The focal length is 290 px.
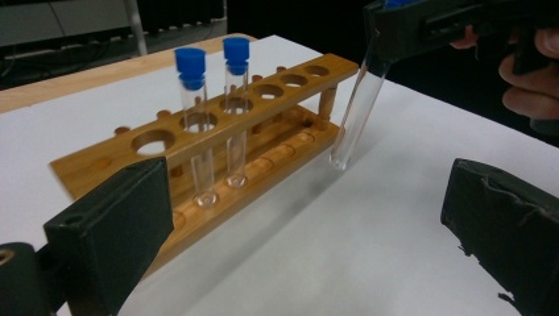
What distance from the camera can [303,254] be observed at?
0.208 metres

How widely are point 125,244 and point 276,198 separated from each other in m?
0.184

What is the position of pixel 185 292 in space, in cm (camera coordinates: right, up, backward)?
(-6.0, -8.5, -18.0)

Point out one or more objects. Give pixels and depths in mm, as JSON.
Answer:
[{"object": "wooden rack", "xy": [264, 112], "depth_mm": 191}]

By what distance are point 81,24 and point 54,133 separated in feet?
5.034

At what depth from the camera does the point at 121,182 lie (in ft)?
0.222

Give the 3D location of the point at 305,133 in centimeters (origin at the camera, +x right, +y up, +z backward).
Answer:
(2.6, 2.6, -29.6)

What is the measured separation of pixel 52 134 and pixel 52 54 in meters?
1.970

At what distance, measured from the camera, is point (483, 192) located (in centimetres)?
7.2

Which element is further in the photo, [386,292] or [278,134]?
[278,134]

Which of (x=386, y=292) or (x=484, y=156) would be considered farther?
(x=484, y=156)

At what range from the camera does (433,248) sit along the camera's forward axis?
0.223 meters

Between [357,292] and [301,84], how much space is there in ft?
0.529

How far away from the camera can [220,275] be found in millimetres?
190

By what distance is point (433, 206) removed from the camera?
25.6 cm

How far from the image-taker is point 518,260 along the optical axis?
6.4 centimetres

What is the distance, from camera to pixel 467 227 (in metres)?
0.077

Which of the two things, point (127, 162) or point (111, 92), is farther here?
point (111, 92)
